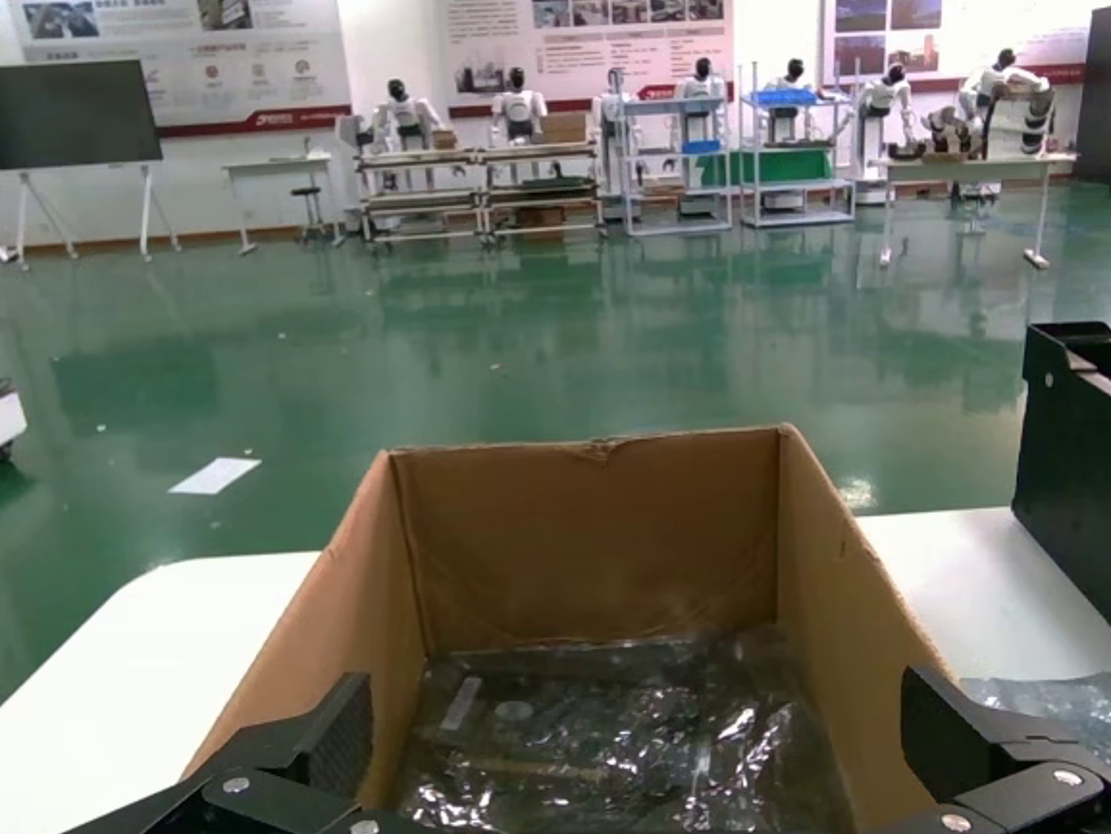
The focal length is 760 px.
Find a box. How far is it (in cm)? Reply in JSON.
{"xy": [486, 546], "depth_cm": 46.4}
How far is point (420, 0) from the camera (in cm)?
606.5
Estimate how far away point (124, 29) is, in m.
5.828
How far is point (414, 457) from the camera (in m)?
0.445
